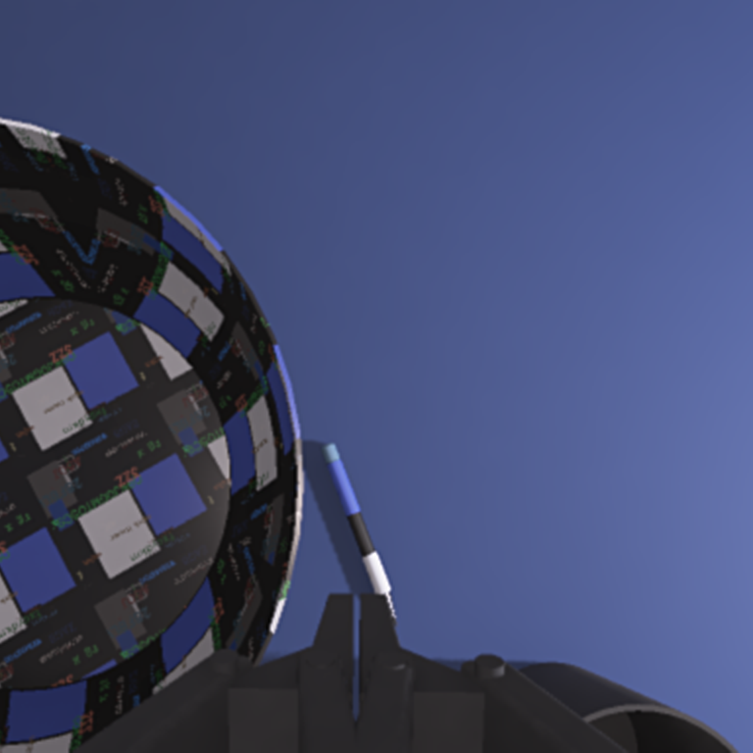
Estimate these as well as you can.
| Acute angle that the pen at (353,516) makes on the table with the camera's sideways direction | 68 deg |
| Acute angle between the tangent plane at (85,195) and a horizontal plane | 77 deg |
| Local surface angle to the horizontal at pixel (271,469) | 71 deg |
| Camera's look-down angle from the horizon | 80 deg |
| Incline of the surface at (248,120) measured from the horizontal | 0 deg |
